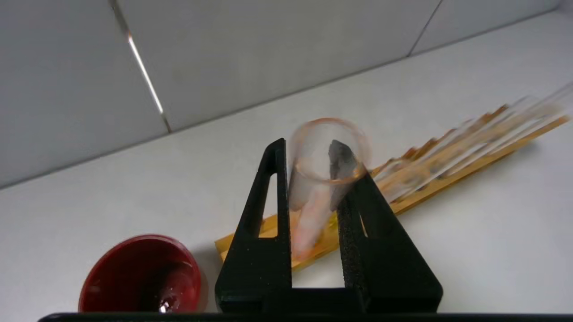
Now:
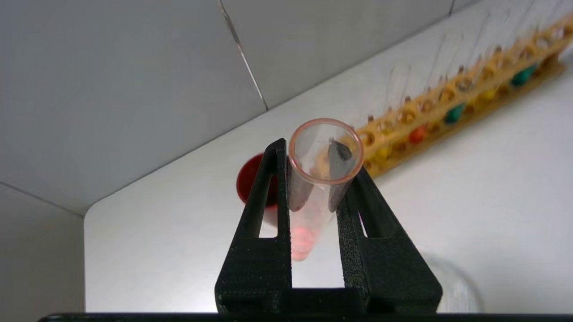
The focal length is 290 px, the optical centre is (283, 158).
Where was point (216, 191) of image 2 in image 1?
[62, 257]
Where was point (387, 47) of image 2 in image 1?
[338, 77]
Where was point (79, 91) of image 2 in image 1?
out of view
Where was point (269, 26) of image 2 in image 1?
[186, 17]
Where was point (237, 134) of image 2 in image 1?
[116, 162]
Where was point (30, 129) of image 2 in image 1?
out of view
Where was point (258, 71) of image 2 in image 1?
[159, 80]
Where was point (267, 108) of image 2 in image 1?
[169, 130]
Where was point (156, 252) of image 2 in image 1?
out of view
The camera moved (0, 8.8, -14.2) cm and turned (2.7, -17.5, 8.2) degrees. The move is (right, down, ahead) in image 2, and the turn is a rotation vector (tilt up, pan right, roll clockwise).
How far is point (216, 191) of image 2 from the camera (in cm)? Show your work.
In image 1: (62, 257)
Lens distortion: small
With the camera's turn undone = (62, 257) rotated by (-2.7, 17.5, -8.2) degrees = (190, 277)
Parallax in y = 277 - 191 = 86 px
Pixels from centre = 277 - 158 = 119 px
Depth = (focal length × move down - pixels from centre × move ahead) / parallax = (290 × 8.8 - 119 × (-14.2)) / 86 = (2552 - (-1689.8)) / 86 = 4241.8 / 86 = 49.3 cm
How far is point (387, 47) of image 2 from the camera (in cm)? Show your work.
In image 1: (338, 77)
Lens distortion: small
With the camera's turn undone = (338, 77) rotated by (-2.7, 17.5, -8.2) degrees = (424, 69)
Parallax in x = 424 - 387 = 37 px
Pixels from centre = 424 - 283 = 141 px
Depth = (focal length × move right - pixels from centre × move ahead) / parallax = (290 × 0 - 141 × (-14.2)) / 37 = (0 - (-2002.2)) / 37 = 2002.2 / 37 = 54.1 cm
